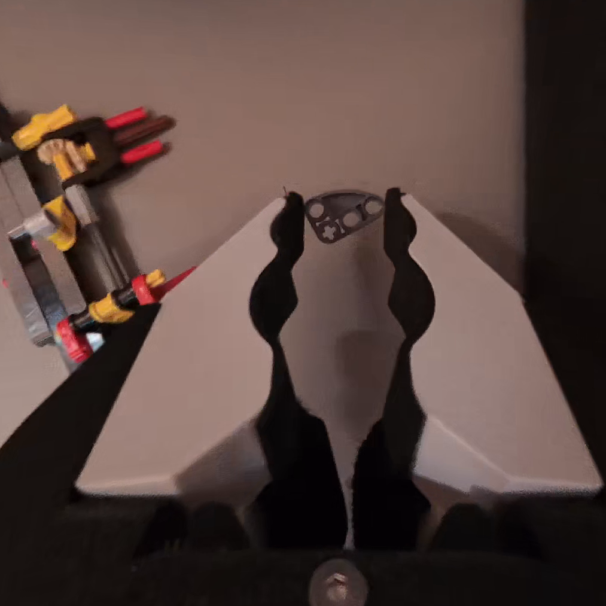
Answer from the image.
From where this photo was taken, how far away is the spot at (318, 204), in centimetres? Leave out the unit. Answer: 15.1
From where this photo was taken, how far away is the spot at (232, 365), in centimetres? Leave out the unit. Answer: 8.4
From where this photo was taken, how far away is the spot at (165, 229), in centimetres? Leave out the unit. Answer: 19.3
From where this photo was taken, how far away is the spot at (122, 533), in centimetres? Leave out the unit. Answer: 6.3
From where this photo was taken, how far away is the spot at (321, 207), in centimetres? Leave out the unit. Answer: 15.0
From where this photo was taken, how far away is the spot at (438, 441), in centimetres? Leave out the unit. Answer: 7.0
